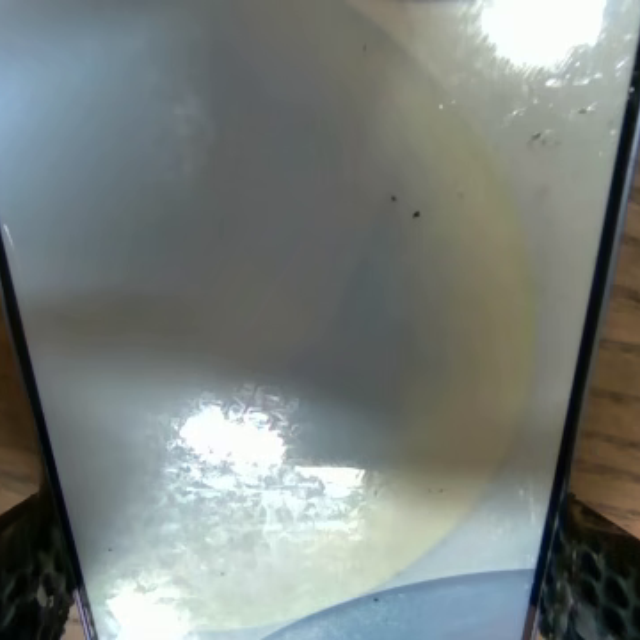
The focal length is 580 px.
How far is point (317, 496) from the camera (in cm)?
8.5
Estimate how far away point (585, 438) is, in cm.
9.0
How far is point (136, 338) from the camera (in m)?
0.076
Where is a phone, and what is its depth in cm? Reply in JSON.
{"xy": [304, 184], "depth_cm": 6.7}
